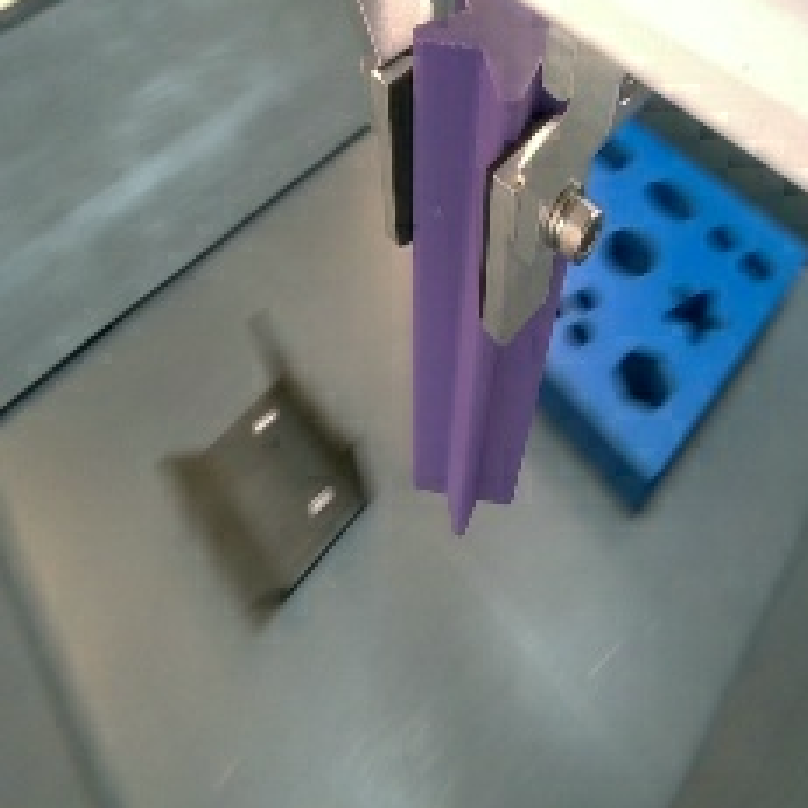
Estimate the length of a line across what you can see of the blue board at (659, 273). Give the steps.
Physical span ≈ 23.7 cm
Opposite edges: (558, 420), (723, 181)
Span in the image = sqrt((723 - 558)^2 + (420 - 181)^2) = 290 px
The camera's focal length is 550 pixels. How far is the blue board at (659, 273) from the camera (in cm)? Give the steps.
Depth = focal length * physical span / span in the image = 550 * 23.7 / 290 = 44.9 cm
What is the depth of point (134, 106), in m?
0.515
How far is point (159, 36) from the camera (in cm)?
52.2
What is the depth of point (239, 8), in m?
0.554
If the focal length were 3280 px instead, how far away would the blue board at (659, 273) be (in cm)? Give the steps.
Depth = focal length * physical span / span in the image = 3280 * 23.7 / 290 = 268.1 cm
